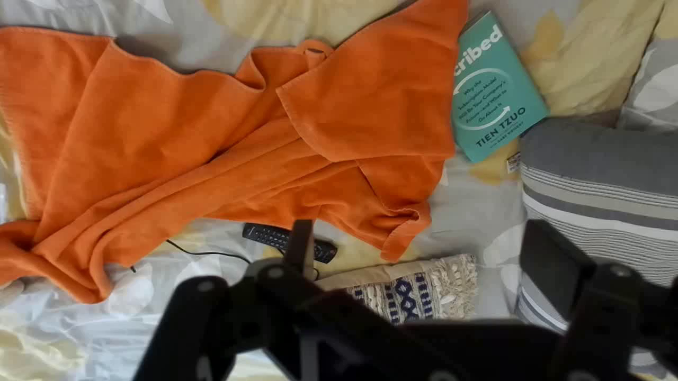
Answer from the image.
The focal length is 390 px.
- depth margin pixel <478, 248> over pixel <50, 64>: 0.373m
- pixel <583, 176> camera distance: 0.683m
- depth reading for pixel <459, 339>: 0.090m
